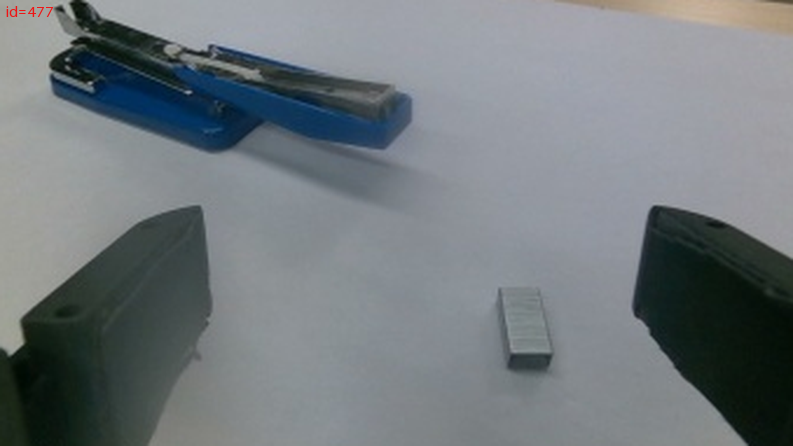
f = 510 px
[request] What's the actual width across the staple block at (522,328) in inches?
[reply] 0.5 inches
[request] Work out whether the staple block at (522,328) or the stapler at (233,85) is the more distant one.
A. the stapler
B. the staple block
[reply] A
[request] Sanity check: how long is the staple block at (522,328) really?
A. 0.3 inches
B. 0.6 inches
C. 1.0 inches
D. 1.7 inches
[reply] C
